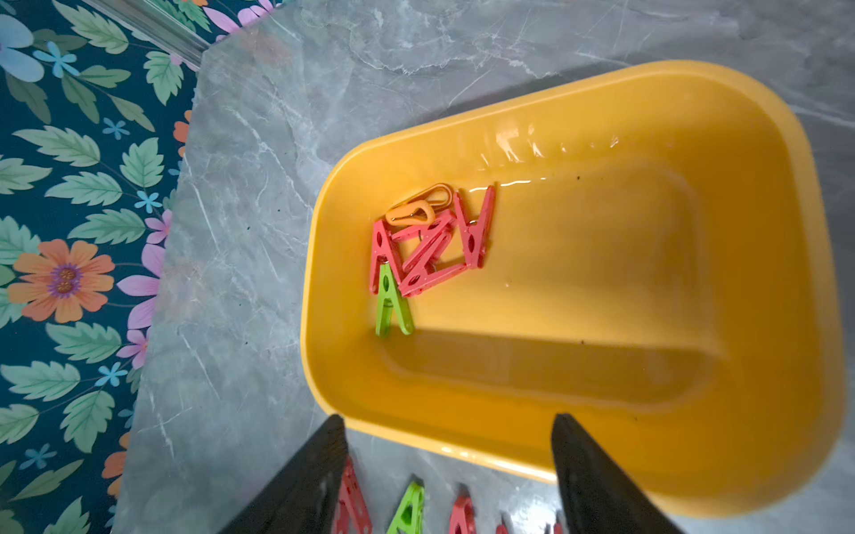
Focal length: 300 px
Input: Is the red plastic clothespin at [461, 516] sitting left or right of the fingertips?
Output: I'm going with right.
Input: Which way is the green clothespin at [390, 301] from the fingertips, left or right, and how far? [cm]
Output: Around 4.1 cm left.
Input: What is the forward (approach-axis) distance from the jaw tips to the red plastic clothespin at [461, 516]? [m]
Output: The red plastic clothespin at [461, 516] is 0.040 m ahead.
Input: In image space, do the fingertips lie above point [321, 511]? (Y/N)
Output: Y.
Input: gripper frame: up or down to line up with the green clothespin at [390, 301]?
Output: In the gripper's frame, pointing straight at the green clothespin at [390, 301] requires the gripper to move down.
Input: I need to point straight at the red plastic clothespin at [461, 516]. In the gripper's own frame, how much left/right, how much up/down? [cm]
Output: To center the red plastic clothespin at [461, 516] on the tool axis, the gripper moves 1.3 cm right and 13.3 cm down.
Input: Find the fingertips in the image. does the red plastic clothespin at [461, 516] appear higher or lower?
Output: In the image, the red plastic clothespin at [461, 516] appears lower than the fingertips.
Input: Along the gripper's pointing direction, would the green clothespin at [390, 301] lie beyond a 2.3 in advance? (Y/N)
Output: Y
